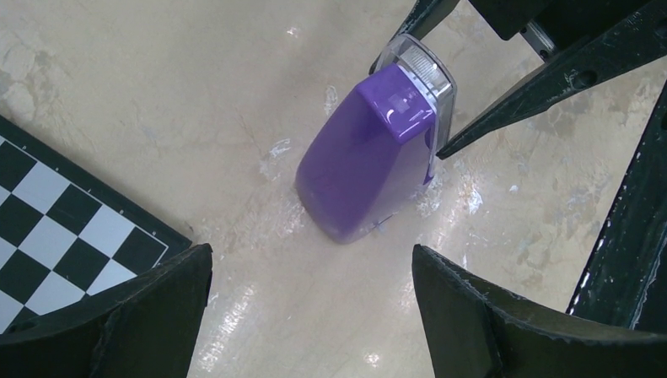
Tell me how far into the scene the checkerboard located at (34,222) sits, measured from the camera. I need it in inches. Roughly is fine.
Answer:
Around 13 in
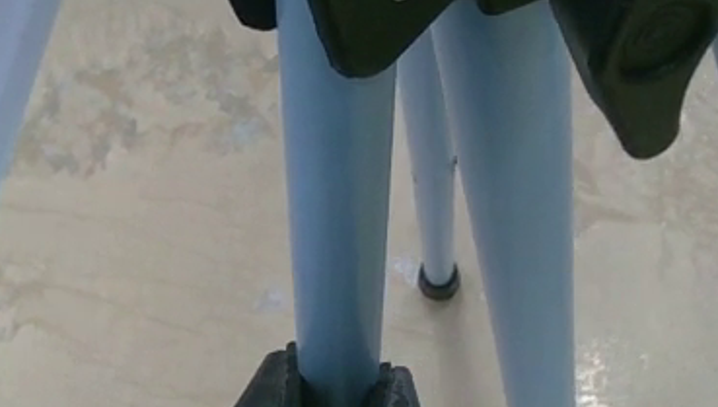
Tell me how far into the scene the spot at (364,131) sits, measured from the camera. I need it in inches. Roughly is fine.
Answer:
Around 5 in
